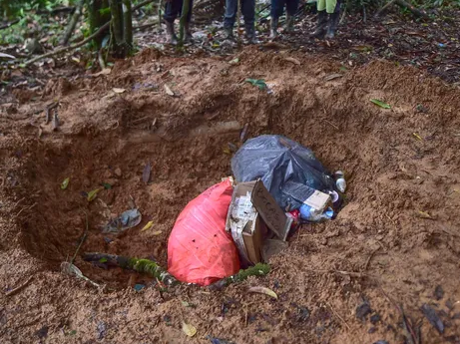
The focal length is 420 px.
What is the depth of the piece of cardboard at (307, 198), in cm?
286.9
